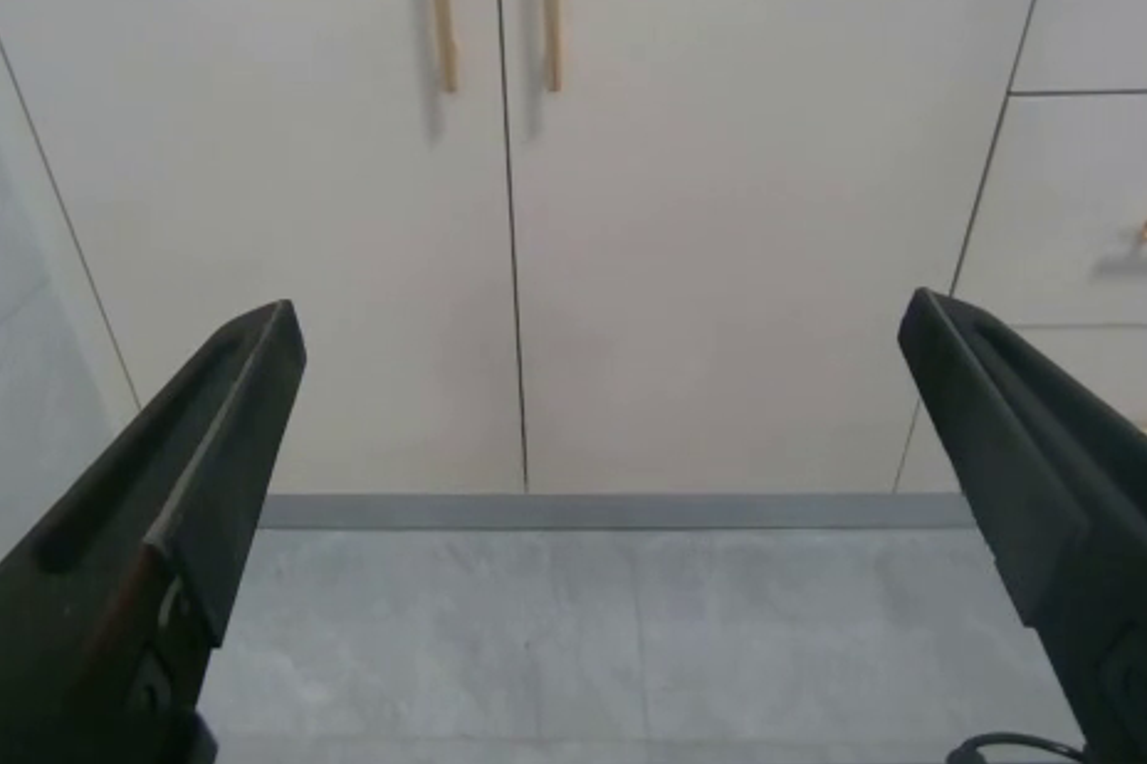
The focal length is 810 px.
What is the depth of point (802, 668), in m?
0.869
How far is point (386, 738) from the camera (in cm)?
81.9
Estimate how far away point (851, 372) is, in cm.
82.4
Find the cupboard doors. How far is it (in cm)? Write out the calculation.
Pixel: (490, 152)
Edges: (68, 205), (505, 185)
Size in the image = sqrt((505 - 68)^2 + (205 - 185)^2) = 437 px
Physical size ≈ 39.0 cm
Depth = focal length * physical size / size in the image = 810 * 39.0 / 437 = 72.3 cm
